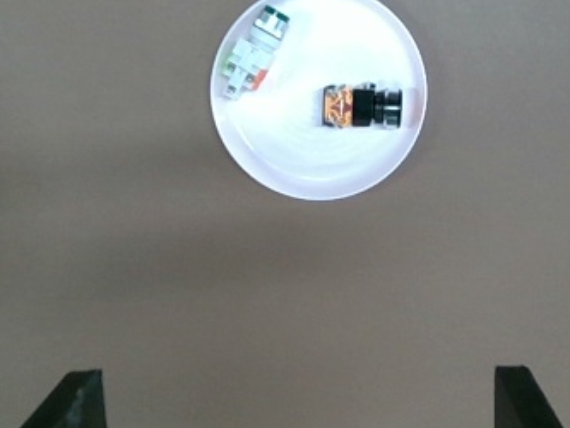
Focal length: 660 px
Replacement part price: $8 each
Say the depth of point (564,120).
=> 55.6 cm, roughly.
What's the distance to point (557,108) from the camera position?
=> I'd estimate 55.4 cm.
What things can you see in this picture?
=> There is a round white plate holding a white-and-green component and an orange-and-black component, plus two dark gripper tips at the bottom edge.
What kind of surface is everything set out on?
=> It is a plain, brownish-grey flat surface.
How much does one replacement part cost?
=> One replacement part costs $8.
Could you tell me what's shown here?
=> A view from above shows two small components lying on a round white dish on a plain brownish surface, with the dark tips of a gripper at the lower corners.
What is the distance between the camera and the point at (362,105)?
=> About 54.8 cm from the camera.
